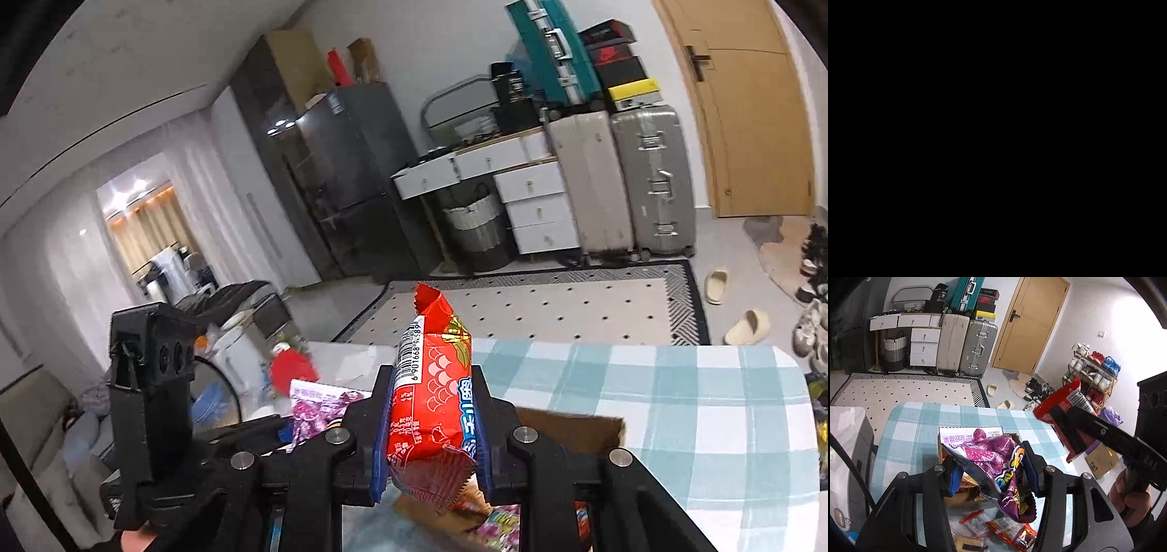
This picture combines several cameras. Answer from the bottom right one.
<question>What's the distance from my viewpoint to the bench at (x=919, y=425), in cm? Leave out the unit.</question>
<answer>47.8</answer>
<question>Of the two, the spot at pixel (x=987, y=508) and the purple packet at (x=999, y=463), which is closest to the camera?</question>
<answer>purple packet at (x=999, y=463)</answer>
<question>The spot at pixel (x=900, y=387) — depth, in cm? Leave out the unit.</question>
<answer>132.5</answer>
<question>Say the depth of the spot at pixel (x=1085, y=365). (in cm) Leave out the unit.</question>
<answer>180.6</answer>
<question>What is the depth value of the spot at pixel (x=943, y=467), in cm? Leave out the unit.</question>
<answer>7.5</answer>
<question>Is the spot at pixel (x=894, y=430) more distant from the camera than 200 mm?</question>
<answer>Yep.</answer>
